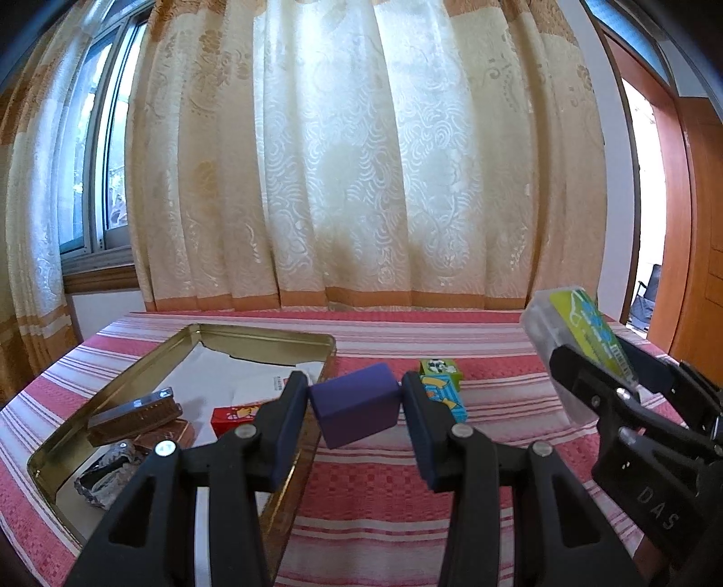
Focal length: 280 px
- How distant is pixel <412, 131> from pixel <119, 341>, in cm? Number only.
= 64.7
- How distant is pixel <333, 299> from pixel <430, 143>, in cm? Number only.
= 34.2
- How distant is pixel <453, 207> from pixel <220, 337>, in cm? Number only.
= 42.4
- Does pixel <429, 258> lie farther from the camera than pixel <412, 131>? Yes or no?
= yes
